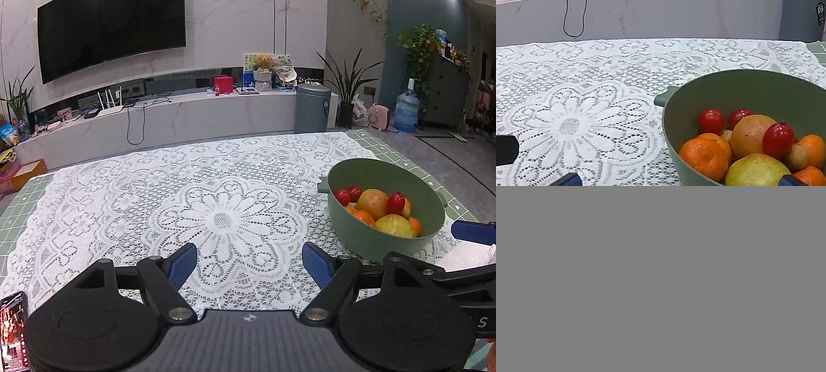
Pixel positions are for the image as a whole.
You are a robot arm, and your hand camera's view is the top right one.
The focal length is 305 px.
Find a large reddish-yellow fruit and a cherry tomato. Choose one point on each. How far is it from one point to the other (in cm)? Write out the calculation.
Large reddish-yellow fruit: pixel (748, 135), depth ~ 29.7 cm
Cherry tomato: pixel (778, 139), depth ~ 26.5 cm
Gap across the image ~ 2.1 cm
Depth gap = 29.7 - 26.5 = 3.2 cm
Straight-line distance = sqrt(gap across the image**2 + depth gap**2) = sqrt(2.1**2 + 3.2**2) = 3.8 cm
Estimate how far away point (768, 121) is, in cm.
30.6
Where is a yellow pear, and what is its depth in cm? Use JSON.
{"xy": [756, 174], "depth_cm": 24.2}
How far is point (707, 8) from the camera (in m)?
1.619
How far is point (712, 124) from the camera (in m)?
0.331
